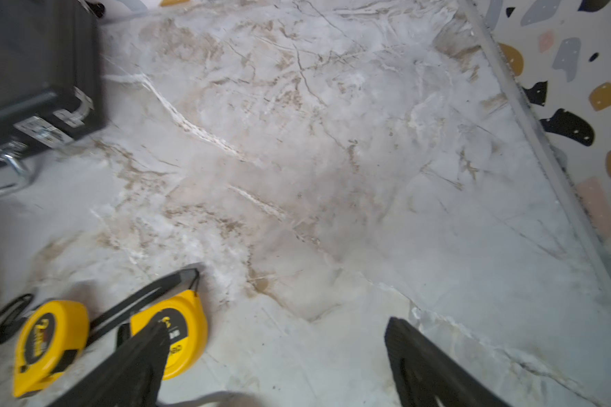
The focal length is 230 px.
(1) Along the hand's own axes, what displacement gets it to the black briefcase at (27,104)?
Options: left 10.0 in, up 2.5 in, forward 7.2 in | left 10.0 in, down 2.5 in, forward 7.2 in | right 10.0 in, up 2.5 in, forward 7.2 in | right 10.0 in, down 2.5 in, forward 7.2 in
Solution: left 10.0 in, up 2.5 in, forward 7.2 in
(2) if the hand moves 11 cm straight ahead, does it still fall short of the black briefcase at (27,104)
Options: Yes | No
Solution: Yes
